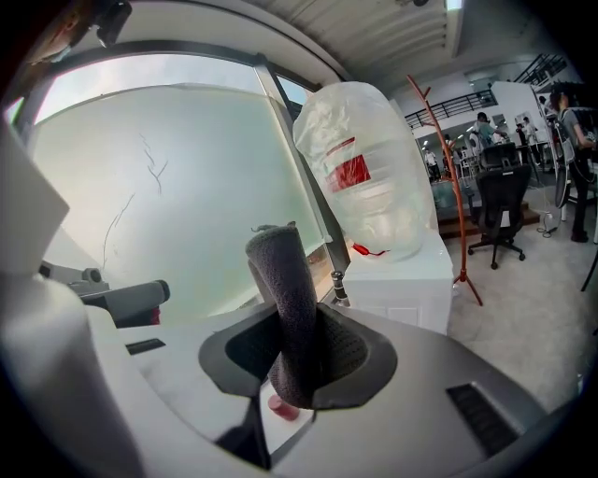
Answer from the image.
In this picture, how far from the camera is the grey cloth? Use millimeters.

about 88 millimeters

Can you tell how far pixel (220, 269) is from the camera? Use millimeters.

about 558 millimeters

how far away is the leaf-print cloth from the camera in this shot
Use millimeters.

not in the image

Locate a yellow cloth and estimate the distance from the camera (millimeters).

not in the image

